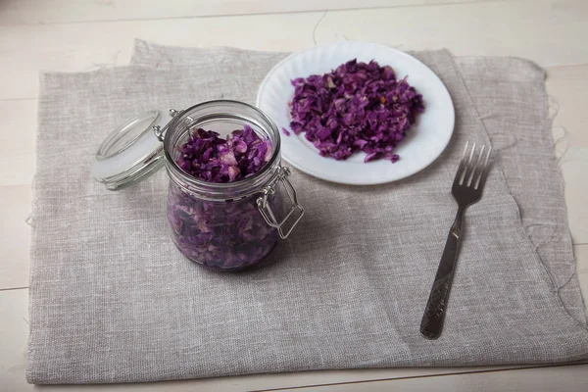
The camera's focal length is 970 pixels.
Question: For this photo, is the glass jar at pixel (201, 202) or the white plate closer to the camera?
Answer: glass jar

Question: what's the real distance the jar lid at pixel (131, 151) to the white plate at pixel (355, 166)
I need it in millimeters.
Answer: 201

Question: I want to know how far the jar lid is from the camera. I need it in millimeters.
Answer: 790

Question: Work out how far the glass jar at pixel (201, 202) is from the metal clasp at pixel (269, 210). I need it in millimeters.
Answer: 52

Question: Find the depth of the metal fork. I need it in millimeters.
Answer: 819

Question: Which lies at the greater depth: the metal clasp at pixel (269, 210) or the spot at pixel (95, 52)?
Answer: spot at pixel (95, 52)

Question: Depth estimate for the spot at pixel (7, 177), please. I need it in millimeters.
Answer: 868

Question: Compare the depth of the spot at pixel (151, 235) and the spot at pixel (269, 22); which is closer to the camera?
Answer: spot at pixel (151, 235)

